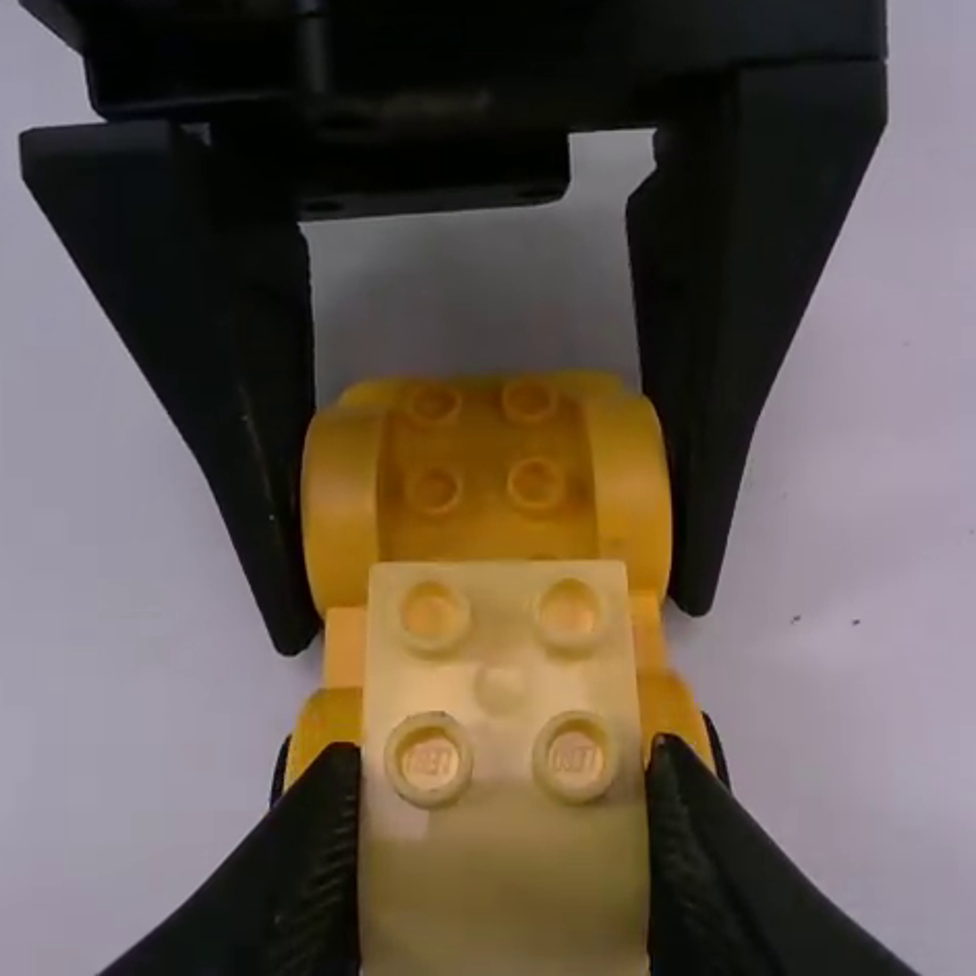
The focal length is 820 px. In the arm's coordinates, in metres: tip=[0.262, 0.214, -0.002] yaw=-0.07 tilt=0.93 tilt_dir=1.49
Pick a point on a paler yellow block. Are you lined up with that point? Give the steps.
Paler yellow block: pixel (500, 674)
Where the gripper would land if lowered vertically: (503, 786)
Gap right in the image ≈ 0.000 m
Gap up in the image ≈ 0.012 m
Image right, in the arm's axes = (cos(yaw), sin(yaw)) = (cos(-0.07), sin(-0.07)) = (0.998, -0.070)
Image up, in the arm's axes = (-sin(yaw), cos(yaw)) = (0.070, 0.998)
Move = gap right × image right + gap up × image up = 0.000 × (0.998, -0.070) + 0.012 × (0.070, 0.998) = (0.001, 0.012) m
Goal = tip + move = (0.262, 0.214) + (0.001, 0.012) = (0.263, 0.226) m
Length of the move = √(0.001² + 0.012²) = 0.012 m
Lined up (within 0.02 m)? 0.012 < 0.02, so yes
